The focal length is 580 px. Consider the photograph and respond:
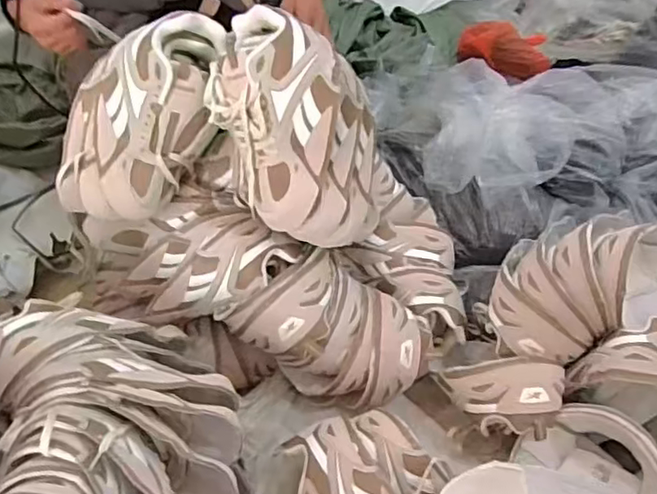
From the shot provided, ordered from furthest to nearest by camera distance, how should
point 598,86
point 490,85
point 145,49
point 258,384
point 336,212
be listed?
point 598,86, point 490,85, point 258,384, point 336,212, point 145,49

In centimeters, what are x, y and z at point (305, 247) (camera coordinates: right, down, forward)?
(-3.2, 0.1, 80.4)

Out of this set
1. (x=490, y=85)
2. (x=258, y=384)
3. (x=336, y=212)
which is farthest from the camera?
(x=490, y=85)

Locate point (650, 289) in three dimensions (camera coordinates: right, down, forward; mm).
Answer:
(465, 61, 826)

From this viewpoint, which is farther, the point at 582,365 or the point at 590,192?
the point at 590,192

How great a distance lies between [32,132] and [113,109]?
2.279 ft

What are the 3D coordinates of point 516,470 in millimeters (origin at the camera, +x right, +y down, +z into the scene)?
(214, 254, 653)

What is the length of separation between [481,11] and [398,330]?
1328 mm

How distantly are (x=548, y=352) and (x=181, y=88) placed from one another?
569mm

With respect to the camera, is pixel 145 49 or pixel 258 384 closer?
pixel 145 49

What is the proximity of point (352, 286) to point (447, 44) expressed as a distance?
91.5 centimetres

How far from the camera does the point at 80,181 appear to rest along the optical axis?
72.6 centimetres

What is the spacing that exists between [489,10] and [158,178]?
55.72 inches

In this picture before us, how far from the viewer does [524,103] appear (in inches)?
36.53

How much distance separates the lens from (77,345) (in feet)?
2.12

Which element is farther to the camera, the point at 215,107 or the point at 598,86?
the point at 598,86

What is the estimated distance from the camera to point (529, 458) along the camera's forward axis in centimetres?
75.6

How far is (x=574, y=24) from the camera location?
5.731ft

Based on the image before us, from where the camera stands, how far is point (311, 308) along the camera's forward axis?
2.523 feet

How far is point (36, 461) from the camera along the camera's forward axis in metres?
0.55

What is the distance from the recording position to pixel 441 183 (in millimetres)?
988

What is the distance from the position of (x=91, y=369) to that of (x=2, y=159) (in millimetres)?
823

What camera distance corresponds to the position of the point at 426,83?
1.26 m
